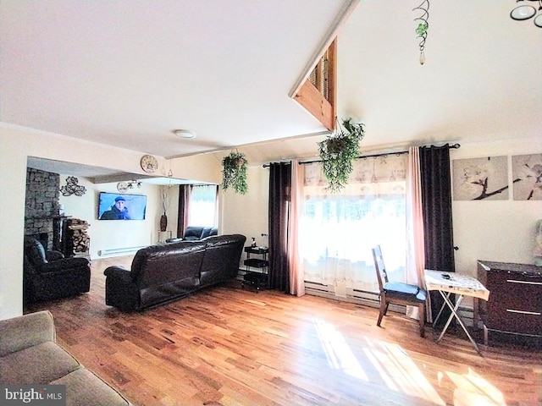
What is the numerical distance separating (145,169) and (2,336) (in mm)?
2748

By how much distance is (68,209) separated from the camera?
5859 millimetres

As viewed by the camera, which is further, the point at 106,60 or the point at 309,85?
the point at 309,85

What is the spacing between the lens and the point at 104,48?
1.27m

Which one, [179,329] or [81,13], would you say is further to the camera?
[179,329]

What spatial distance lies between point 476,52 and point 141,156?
4.34 meters

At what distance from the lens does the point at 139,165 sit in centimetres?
374

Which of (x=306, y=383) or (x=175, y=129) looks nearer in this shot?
(x=306, y=383)

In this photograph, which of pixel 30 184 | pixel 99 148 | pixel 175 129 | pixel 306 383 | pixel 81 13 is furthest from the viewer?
pixel 30 184

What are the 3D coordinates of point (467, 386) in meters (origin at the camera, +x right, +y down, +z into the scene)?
(1.65, 1.54, 1.95)

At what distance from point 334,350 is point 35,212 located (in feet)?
21.2

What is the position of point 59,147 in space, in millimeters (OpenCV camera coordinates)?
(-2575, -676, 2846)

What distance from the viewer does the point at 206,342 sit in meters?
2.57

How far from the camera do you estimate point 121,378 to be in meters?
1.97

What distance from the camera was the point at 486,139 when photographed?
9.84ft

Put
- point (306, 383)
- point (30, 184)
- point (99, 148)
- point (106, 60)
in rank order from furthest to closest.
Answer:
point (30, 184)
point (99, 148)
point (306, 383)
point (106, 60)

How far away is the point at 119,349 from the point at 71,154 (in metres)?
2.40

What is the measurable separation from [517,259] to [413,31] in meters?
2.90

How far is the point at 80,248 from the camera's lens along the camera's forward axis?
18.9 feet

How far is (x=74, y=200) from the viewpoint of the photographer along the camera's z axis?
19.6 ft

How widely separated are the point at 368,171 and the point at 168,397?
3642 millimetres

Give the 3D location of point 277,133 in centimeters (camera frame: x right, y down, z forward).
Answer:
(7, -81, 271)

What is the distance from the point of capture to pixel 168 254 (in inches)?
129
